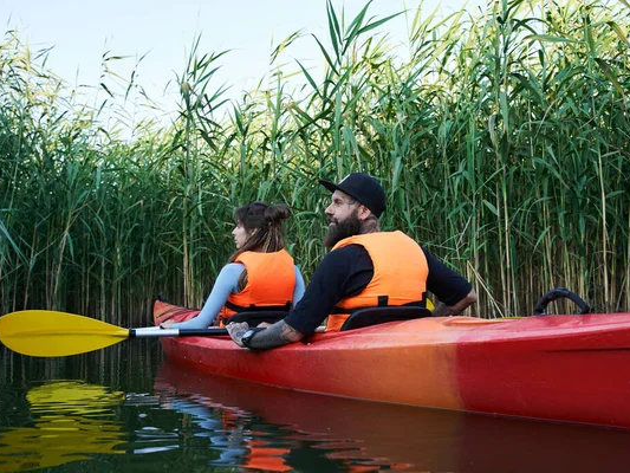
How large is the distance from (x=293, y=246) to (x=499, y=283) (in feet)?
4.71

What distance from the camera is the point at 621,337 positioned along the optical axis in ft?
8.42

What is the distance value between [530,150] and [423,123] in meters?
0.72

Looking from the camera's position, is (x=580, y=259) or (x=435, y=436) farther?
(x=580, y=259)

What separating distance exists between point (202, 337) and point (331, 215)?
4.86ft

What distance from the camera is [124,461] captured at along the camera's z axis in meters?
2.44

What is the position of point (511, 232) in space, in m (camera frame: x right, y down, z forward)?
(1.27, -0.03, 5.29)

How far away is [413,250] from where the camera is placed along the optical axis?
3679 mm

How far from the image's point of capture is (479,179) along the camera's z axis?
16.6 feet

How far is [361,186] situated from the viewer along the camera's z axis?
12.1 ft

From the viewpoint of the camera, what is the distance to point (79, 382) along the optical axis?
4.45 metres

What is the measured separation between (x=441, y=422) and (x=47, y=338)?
8.12 feet

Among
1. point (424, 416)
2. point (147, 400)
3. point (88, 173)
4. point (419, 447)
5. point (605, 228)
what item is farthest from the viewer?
point (88, 173)

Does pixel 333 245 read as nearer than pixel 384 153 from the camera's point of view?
Yes

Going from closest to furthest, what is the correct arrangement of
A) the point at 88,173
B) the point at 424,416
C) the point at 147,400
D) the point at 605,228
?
the point at 424,416, the point at 147,400, the point at 605,228, the point at 88,173

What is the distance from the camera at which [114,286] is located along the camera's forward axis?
7.11 m

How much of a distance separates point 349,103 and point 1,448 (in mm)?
3312

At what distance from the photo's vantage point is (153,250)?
24.0 ft

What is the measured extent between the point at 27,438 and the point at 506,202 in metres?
3.21

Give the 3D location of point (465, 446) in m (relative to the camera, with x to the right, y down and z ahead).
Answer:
(0.48, 0.67, 2.60)

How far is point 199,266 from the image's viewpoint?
6853mm

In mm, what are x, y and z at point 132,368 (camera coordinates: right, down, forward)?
(-1156, 837, 5184)

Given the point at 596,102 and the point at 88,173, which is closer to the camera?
the point at 596,102
